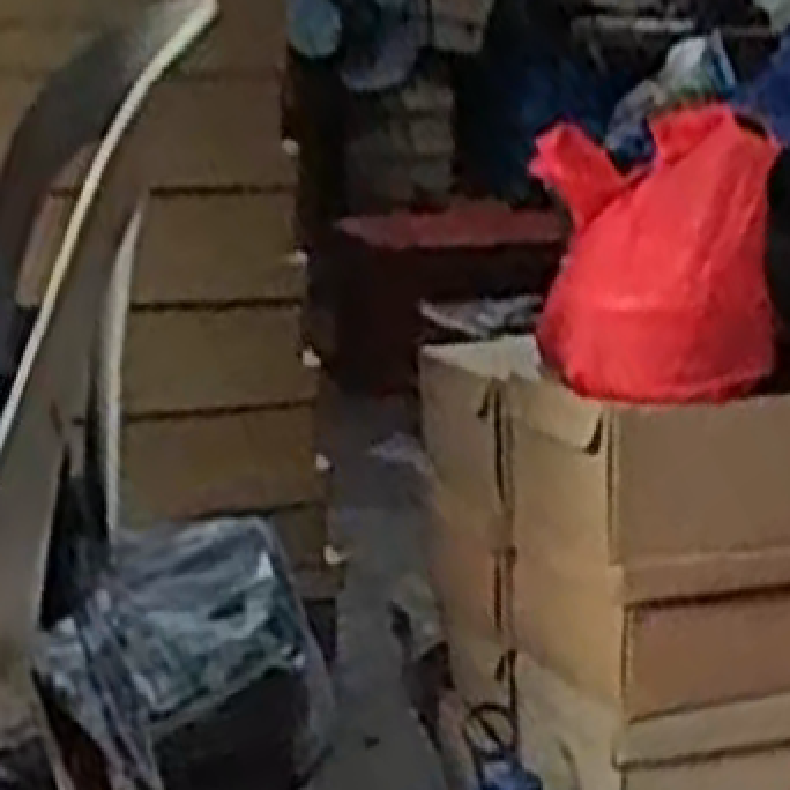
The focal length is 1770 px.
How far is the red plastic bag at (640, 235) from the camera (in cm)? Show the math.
Edges: (671, 110), (671, 402)
True size ~ 19.6 cm
Size in the image = 402 - 110 = 292 px
Distance = focal length * true size / size in the image = 1770 * 19.6 / 292 = 118.8 cm
